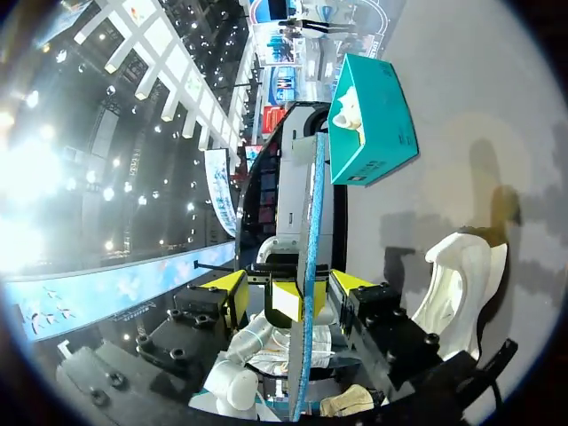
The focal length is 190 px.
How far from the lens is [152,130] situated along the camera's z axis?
4180mm

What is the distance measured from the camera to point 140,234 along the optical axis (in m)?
4.095

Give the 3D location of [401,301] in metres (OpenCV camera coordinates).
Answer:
(0.288, 0.245, 0.366)

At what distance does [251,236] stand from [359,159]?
8.379ft

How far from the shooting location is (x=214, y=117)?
6.460 m

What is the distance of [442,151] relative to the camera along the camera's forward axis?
0.255m

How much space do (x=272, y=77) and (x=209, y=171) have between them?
14.689ft

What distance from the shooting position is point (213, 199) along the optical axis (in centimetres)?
644.5

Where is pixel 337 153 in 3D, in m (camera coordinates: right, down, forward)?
(0.197, -0.204, 0.709)

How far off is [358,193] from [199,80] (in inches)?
289.65

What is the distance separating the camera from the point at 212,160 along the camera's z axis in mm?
6446

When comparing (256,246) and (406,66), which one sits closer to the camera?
(406,66)

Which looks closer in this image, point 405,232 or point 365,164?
point 405,232

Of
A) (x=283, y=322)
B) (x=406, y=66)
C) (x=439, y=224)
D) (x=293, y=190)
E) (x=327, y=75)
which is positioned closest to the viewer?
(x=283, y=322)

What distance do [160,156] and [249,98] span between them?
4.422m

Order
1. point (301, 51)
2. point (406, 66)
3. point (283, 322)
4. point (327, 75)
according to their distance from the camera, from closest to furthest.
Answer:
point (283, 322)
point (406, 66)
point (327, 75)
point (301, 51)

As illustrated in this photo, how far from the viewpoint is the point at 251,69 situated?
6.790 m

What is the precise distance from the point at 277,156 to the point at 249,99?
5669 millimetres

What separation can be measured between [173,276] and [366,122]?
21.480 ft

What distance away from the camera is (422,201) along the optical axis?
0.332 meters

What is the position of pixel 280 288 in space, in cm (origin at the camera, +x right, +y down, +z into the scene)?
(-0.6, 6.9, 14.4)

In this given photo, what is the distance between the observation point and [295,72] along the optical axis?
602.1 centimetres

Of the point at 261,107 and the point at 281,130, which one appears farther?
the point at 261,107
